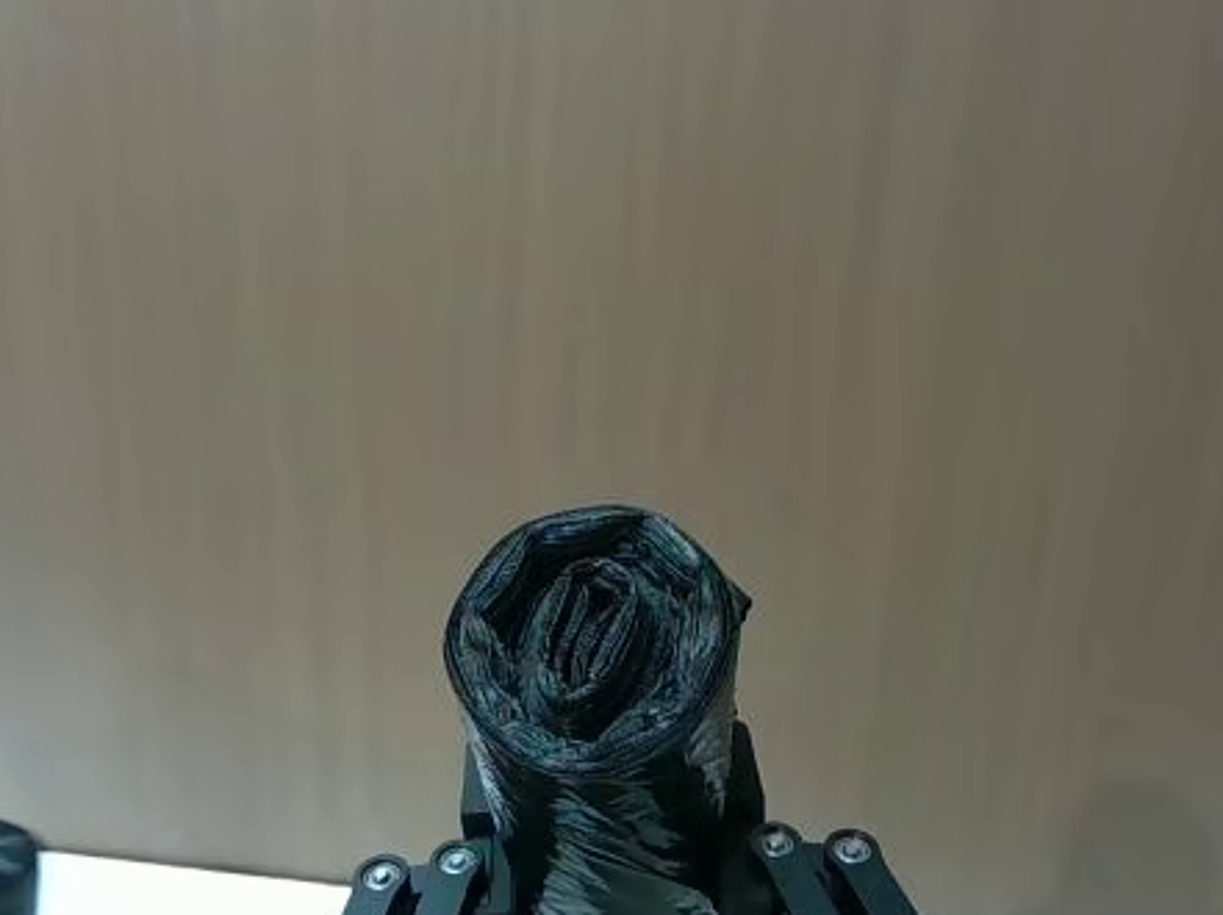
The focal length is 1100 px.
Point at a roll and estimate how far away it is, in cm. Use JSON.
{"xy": [594, 727], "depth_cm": 12.4}
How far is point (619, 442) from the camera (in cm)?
43.7
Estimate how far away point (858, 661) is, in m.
0.459
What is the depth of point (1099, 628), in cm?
44.2
